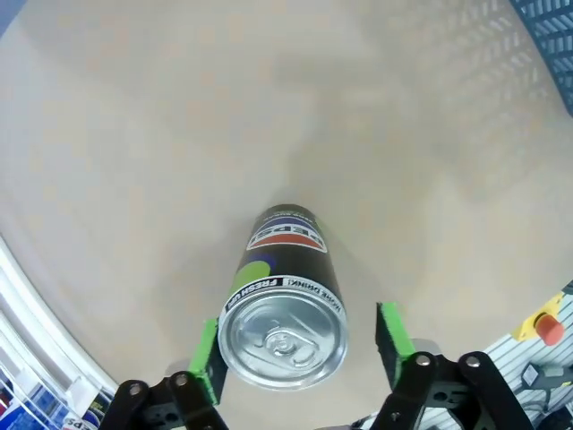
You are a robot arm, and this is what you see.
At which pixel can you see a can, and how far away, in inches? x=285, y=305, 5 inches
Quick one: depth of point x=69, y=93? [inches] 9
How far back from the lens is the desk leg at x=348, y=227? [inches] no desk leg visible
